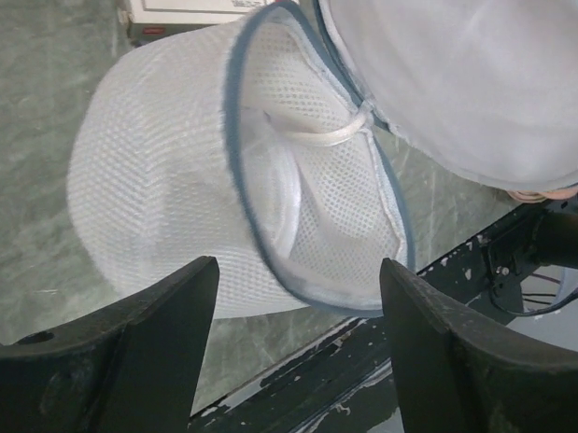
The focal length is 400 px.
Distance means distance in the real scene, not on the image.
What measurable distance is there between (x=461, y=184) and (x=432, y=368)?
1.207 feet

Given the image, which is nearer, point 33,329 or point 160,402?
point 160,402

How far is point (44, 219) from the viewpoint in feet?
0.81

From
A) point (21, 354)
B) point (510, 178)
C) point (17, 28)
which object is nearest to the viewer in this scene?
point (21, 354)

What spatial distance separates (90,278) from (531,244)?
17.87 inches

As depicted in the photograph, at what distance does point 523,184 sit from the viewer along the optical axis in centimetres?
20.1

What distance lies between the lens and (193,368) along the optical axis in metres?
0.12

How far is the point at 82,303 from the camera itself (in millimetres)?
261

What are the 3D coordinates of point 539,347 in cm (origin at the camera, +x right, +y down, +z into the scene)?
(4.4, 2.3, 6.7)

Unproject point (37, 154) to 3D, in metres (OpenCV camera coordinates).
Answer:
(-0.147, -0.036, 0.244)

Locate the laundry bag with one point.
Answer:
(162, 177)

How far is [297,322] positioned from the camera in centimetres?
33.3

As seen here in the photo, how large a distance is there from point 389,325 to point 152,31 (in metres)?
0.22

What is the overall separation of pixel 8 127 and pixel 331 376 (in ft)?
0.97

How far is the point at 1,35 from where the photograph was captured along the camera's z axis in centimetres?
23.3

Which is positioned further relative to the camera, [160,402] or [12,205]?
[12,205]

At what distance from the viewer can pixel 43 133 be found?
0.24 metres

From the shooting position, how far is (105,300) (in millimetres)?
267
